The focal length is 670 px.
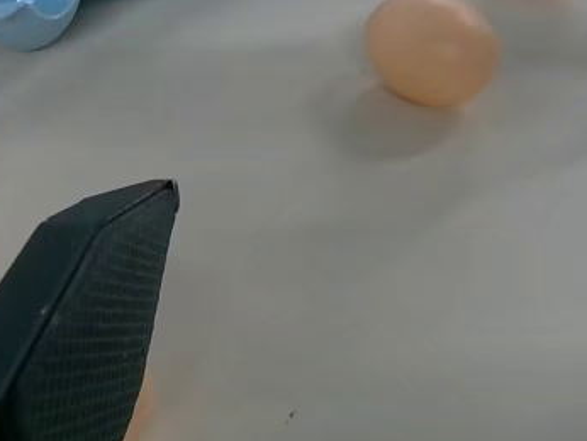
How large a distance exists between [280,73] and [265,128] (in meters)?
0.031

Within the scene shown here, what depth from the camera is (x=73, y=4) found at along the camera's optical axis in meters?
0.234

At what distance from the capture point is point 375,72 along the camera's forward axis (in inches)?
9.87

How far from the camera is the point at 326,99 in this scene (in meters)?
0.239

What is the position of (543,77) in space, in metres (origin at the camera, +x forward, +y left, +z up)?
(0.258, -0.100, 0.057)

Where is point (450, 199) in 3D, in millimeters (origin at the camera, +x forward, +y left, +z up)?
(209, -49, 7)

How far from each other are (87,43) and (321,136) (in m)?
0.098

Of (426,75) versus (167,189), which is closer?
(167,189)

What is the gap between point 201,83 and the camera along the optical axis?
0.240 meters

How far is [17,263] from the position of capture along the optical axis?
2.91 inches

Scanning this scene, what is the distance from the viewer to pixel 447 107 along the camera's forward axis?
0.239 metres

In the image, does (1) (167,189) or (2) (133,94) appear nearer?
(1) (167,189)

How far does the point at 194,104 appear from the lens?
0.232 meters

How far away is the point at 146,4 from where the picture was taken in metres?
0.273

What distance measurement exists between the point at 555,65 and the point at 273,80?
11.7cm

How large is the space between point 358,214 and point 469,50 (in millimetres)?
69

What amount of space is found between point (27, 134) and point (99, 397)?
160 mm

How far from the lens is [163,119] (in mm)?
226

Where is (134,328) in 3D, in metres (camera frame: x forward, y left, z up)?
(0.088, 0.020, -0.013)

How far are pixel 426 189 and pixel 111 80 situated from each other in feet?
0.381
